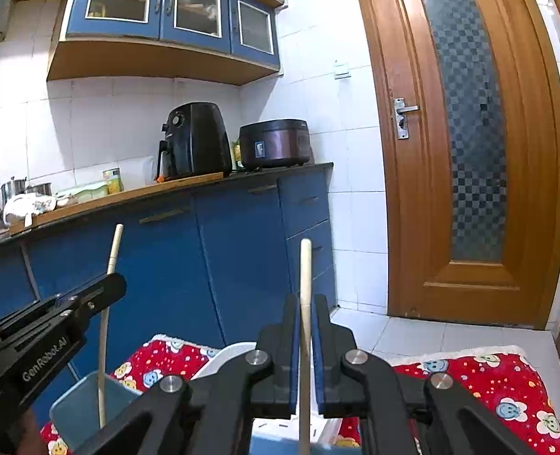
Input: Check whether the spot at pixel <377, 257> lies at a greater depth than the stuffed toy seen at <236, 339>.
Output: This image doesn't seem to have a stuffed toy in it.
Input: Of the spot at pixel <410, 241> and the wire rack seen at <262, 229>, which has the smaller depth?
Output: I can't tell, because I don't see any wire rack.
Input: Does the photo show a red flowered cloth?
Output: yes
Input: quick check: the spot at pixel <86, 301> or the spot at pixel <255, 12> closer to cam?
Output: Should be the spot at pixel <86, 301>.
